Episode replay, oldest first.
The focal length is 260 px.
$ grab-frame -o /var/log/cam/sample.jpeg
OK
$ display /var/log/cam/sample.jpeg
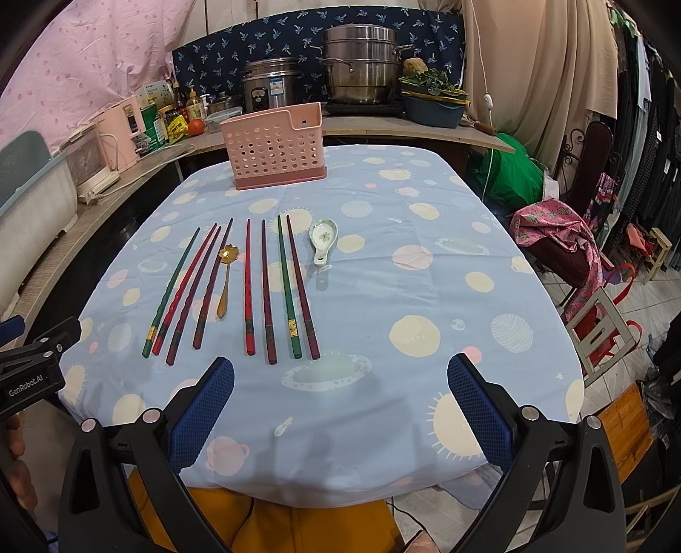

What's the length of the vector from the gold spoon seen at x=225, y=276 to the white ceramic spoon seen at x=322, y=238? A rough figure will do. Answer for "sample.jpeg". roughly 5 inches
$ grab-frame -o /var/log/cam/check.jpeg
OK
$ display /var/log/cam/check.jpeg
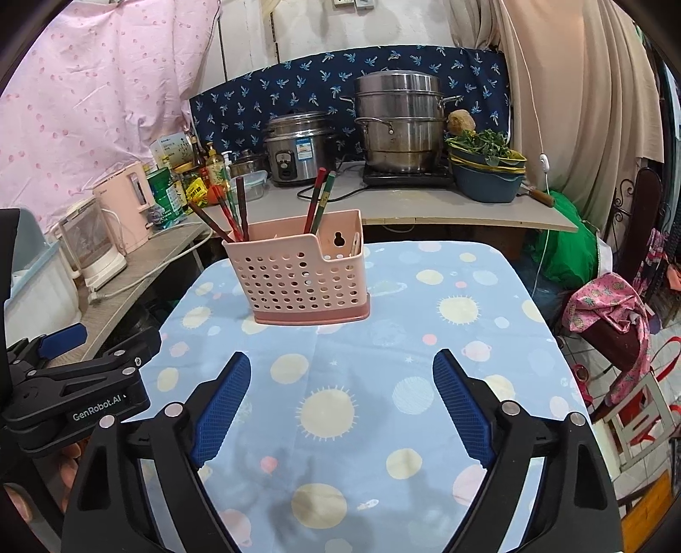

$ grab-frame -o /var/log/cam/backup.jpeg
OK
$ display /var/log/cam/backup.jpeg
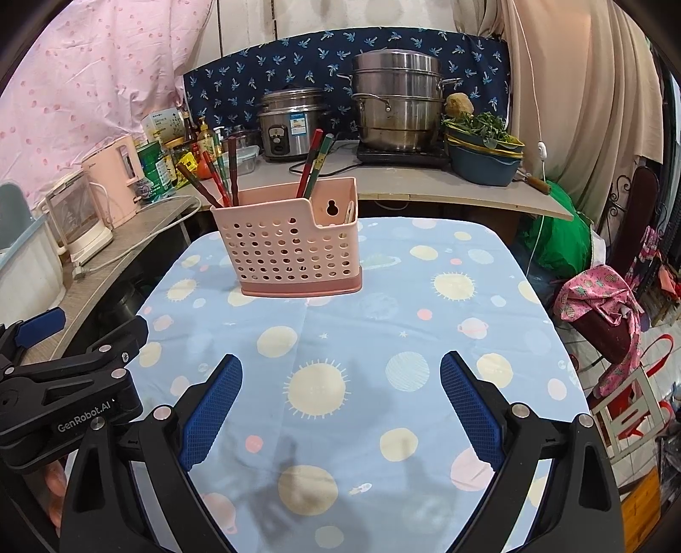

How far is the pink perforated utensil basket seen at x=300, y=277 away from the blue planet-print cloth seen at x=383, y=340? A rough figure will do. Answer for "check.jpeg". roughly 5 inches
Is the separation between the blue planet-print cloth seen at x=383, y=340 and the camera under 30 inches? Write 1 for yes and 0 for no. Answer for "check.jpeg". 1
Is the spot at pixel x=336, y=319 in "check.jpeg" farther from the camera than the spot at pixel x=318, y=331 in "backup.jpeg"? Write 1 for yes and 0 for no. 1
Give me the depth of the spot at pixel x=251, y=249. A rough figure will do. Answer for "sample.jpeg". roughly 13 inches
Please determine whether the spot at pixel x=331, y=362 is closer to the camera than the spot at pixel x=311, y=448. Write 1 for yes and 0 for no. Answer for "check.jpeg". 0
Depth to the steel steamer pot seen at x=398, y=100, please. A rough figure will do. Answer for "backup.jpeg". roughly 23 inches
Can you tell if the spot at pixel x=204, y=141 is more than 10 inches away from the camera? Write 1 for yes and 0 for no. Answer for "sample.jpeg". 1
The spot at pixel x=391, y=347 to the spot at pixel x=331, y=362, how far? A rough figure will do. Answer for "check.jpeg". roughly 3 inches
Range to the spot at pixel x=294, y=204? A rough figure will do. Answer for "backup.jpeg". roughly 11 inches
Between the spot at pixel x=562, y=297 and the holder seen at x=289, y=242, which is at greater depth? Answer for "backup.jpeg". the spot at pixel x=562, y=297
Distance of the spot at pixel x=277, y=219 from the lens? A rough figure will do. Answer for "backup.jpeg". roughly 12 inches
